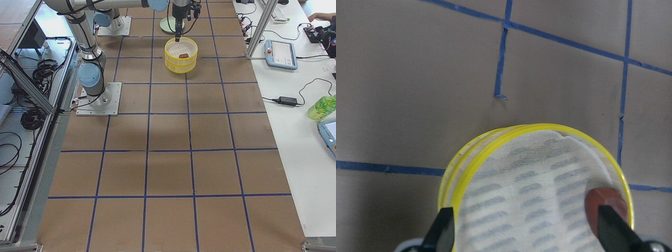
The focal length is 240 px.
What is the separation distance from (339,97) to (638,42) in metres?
0.52

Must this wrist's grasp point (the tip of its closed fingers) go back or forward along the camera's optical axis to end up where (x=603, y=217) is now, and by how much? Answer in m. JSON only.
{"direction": "back", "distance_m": 0.020}

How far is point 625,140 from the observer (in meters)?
0.46

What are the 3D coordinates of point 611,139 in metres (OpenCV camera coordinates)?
(0.193, 0.022, 0.444)

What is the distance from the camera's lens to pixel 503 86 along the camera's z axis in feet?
1.26

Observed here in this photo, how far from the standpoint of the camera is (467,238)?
29.9 cm

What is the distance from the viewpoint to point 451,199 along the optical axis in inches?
10.31

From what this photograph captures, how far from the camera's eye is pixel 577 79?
1.409ft

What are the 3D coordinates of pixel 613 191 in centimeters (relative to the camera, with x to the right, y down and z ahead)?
(13.9, 8.2, 31.1)

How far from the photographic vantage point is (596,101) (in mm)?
439

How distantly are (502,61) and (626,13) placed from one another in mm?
285

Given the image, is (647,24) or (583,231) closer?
(583,231)

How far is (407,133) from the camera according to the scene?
1.100 ft

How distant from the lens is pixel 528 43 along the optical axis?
402 millimetres

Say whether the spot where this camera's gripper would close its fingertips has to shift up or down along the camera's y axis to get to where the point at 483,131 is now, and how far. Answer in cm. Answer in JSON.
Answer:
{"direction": "up", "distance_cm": 5.1}

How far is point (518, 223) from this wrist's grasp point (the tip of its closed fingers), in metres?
0.16

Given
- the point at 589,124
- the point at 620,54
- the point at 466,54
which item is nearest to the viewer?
the point at 466,54

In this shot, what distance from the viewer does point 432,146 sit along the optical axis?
13.58 inches

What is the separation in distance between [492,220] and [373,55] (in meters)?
0.27

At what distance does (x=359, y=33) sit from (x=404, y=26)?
5.9cm

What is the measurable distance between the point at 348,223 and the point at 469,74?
0.26 metres

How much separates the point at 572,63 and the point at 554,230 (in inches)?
10.86

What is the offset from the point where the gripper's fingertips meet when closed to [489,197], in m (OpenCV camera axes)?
(-0.032, 0.032, 0.147)

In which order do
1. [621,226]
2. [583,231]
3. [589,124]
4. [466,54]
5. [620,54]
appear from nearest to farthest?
[621,226]
[583,231]
[466,54]
[589,124]
[620,54]

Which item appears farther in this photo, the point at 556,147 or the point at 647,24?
the point at 647,24

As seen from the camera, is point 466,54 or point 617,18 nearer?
point 466,54

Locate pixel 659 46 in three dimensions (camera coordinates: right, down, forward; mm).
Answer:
(316, -166, 498)
